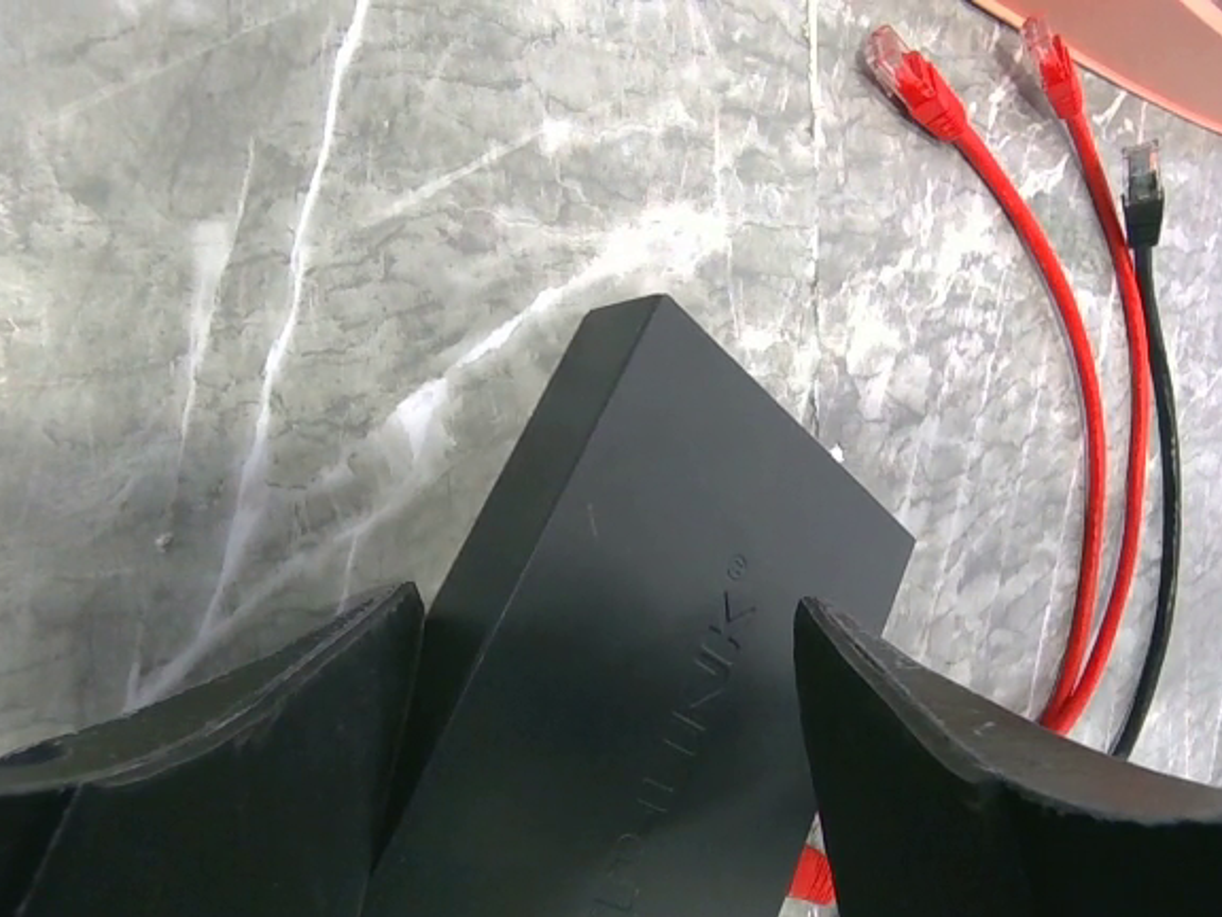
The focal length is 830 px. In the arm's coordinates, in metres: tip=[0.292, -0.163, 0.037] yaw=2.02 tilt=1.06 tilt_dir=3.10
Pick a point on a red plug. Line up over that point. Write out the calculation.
Red plug: pixel (902, 73)
Spot straight below the gripper: (604, 613)
Offset right in the picture ≈ 0.111 m
Offset up in the picture ≈ 0.141 m
Picture right, in the arm's axes = (cos(yaw), sin(yaw)) = (cos(2.02), sin(2.02)) = (-0.434, 0.901)
Picture up, in the arm's axes = (-sin(yaw), cos(yaw)) = (-0.901, -0.434)
Move = offset right * picture right + offset up * picture up = 0.111 * (-0.434, 0.901) + 0.141 * (-0.901, -0.434) = (-0.175, 0.039) m
New position = tip + move = (0.292, -0.163) + (-0.175, 0.039) = (0.117, -0.124) m
Distance to move = sqrt((-0.175)^2 + 0.039^2) = 0.179 m
Lined up before moving (within 0.02 m)? 0.179 >= 0.02, so no
